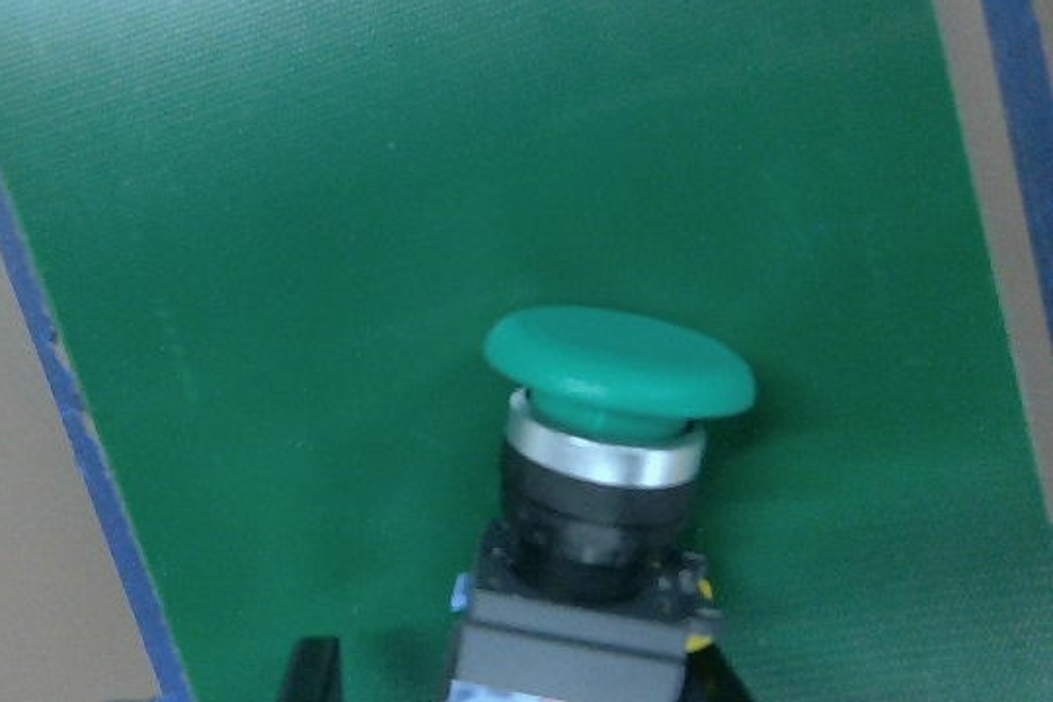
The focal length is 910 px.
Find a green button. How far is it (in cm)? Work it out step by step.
Pixel: (617, 377)
Edge pixels: (485, 355), (753, 400)
Apparent size = √((753 - 485)² + (400 - 355)²) = 272 px
Actual size ≈ 4.1 cm
Distance = focal length · actual size / apparent size = 910 · 4.1 / 272 = 13.7 cm
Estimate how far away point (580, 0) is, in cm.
13.6
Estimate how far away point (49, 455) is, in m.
0.25
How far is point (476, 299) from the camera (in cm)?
14.8
